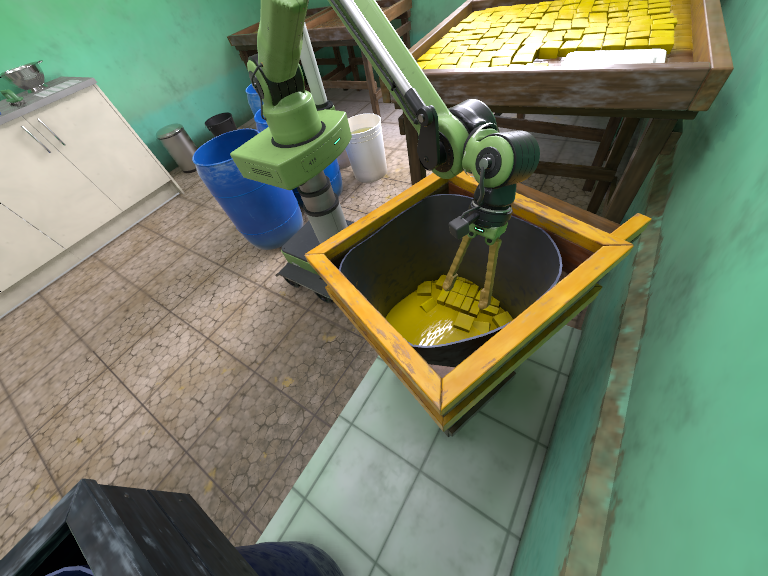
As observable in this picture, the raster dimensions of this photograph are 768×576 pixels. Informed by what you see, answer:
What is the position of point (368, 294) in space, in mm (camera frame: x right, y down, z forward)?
(-42, 18, 816)

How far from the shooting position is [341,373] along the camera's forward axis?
1.363 meters

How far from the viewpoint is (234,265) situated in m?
1.965

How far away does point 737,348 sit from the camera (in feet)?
1.170

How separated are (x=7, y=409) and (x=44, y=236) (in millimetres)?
1166

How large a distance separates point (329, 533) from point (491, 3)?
81.82 inches

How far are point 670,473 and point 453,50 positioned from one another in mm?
1211

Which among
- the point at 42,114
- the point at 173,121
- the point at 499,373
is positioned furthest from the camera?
the point at 173,121

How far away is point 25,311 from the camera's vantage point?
2.063m

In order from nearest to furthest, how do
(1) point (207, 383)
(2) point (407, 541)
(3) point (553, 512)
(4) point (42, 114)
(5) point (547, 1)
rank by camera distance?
(3) point (553, 512) → (2) point (407, 541) → (5) point (547, 1) → (1) point (207, 383) → (4) point (42, 114)

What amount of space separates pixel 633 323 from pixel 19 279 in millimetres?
3346

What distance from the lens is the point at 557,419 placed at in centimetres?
103.5

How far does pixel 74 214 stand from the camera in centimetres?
215.3

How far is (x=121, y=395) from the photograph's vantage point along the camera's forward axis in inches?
59.16

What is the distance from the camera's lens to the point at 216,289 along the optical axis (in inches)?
73.01

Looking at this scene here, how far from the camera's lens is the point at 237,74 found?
10.742ft

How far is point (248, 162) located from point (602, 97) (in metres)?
1.045

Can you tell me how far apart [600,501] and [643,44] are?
1072 mm

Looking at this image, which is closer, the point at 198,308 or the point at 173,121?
the point at 198,308

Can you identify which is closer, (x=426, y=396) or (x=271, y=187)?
(x=426, y=396)

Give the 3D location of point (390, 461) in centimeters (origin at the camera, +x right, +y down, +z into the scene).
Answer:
(2.3, 61.4, 105.9)

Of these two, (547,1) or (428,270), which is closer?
(428,270)

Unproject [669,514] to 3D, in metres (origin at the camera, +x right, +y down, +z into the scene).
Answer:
(0.343, 0.272, 0.360)
